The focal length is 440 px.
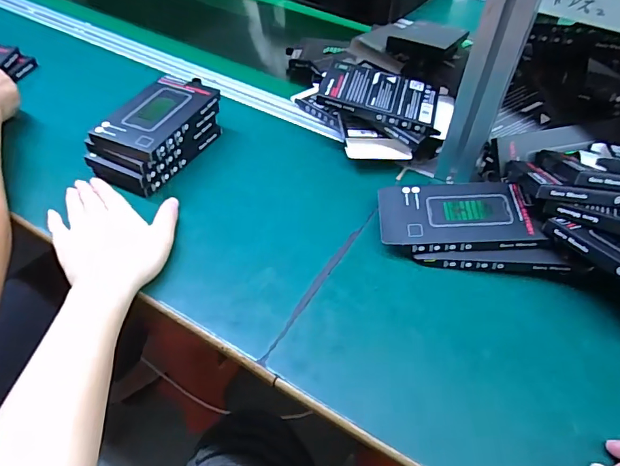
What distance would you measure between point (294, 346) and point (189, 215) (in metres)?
0.186

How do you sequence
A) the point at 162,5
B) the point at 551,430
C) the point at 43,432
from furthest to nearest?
1. the point at 162,5
2. the point at 551,430
3. the point at 43,432

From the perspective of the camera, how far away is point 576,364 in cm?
37.2

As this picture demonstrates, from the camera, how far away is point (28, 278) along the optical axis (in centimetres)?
55.5

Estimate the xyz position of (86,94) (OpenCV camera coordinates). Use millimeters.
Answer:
(-347, -215, 709)

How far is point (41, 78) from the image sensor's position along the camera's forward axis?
69.4cm

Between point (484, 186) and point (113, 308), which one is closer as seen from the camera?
point (113, 308)

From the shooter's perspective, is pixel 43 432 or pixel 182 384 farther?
pixel 182 384

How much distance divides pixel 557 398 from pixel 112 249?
393 mm

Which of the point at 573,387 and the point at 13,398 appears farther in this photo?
the point at 573,387

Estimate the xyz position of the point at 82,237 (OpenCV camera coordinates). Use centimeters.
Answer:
(-21.2, 0.4, 42.0)

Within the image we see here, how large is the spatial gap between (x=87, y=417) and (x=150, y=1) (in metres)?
1.075

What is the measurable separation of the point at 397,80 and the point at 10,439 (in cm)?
49.4

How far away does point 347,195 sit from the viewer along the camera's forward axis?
0.494m

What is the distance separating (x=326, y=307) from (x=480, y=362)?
138mm

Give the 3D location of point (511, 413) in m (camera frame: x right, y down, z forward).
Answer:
(0.158, 0.141, 0.339)

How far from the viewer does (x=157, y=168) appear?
1.585 ft

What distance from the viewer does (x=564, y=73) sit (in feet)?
1.745

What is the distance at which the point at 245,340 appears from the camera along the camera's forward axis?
37.5 cm

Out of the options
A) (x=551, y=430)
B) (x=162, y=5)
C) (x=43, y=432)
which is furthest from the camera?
(x=162, y=5)

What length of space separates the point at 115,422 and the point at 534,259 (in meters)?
0.869

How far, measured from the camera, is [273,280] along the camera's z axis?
1.371 feet

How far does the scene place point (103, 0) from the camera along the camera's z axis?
3.725 ft
